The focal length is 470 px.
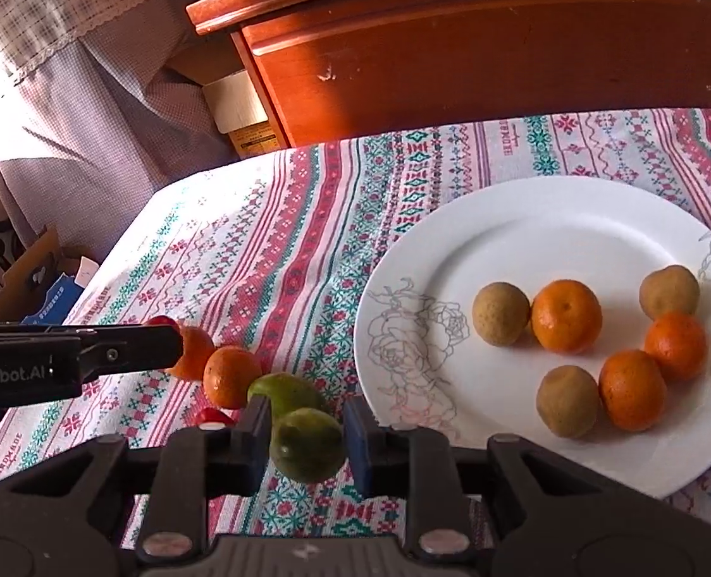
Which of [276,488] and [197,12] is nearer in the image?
[276,488]

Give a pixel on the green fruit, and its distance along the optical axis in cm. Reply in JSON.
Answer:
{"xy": [307, 443], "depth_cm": 12.9}

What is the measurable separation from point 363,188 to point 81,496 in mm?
307

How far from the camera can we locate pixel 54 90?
462 millimetres

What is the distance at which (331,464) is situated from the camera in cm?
13.1

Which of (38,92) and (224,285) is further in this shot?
(38,92)

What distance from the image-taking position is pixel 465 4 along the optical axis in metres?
0.290

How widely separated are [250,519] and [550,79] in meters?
0.351

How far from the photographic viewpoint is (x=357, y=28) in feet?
1.065

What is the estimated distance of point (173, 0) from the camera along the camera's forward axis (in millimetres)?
537

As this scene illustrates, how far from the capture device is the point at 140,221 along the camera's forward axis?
0.422 meters

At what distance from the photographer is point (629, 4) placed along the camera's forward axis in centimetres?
24.9

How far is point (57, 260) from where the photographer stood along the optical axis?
57.7 cm

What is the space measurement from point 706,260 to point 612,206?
0.068 m

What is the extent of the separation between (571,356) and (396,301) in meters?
0.092

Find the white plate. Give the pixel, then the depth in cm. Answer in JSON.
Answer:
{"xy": [552, 225], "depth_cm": 25.7}

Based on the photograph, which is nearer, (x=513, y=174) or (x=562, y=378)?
(x=562, y=378)

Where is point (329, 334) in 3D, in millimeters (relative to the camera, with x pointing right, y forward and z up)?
(-14, 254, -25)

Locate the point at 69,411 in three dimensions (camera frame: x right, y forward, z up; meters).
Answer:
(-0.186, 0.261, -0.081)
